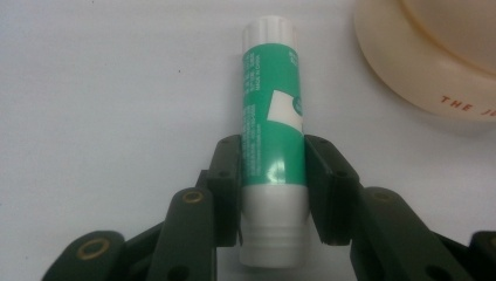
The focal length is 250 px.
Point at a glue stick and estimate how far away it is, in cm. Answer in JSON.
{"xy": [274, 193], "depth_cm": 8.0}
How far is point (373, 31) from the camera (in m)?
0.11
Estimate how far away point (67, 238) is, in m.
0.10
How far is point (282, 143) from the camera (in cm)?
8.3
